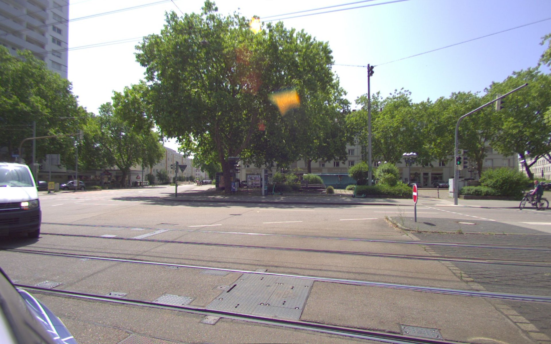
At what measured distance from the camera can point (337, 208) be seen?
15992 mm

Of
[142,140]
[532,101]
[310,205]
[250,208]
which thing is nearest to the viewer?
[250,208]

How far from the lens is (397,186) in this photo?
79.0ft

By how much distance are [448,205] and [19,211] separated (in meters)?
20.5

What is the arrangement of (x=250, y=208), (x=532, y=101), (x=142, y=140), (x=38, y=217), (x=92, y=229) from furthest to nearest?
(x=142, y=140) → (x=532, y=101) → (x=250, y=208) → (x=92, y=229) → (x=38, y=217)

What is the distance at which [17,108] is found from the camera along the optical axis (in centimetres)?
3769

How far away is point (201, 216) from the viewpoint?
39.0ft

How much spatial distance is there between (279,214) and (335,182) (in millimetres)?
34042

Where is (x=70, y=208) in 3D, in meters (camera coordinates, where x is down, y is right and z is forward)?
(1.91, -10.55, 15.06)

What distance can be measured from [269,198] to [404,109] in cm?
3380

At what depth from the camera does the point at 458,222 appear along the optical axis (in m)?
9.56

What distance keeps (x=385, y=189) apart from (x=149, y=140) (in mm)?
58639

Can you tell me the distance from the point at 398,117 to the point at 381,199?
3101 centimetres

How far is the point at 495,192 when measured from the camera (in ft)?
72.4

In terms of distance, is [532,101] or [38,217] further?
[532,101]

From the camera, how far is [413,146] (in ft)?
158

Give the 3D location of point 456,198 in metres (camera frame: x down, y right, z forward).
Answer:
(2.04, 14.27, 22.02)

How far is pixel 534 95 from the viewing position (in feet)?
135

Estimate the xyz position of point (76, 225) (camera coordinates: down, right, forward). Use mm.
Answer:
(1720, -6303, 9277)

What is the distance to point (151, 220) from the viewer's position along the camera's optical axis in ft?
33.9

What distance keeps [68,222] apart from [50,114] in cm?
4434

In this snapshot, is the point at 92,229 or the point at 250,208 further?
the point at 250,208

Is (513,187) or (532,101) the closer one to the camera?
(513,187)
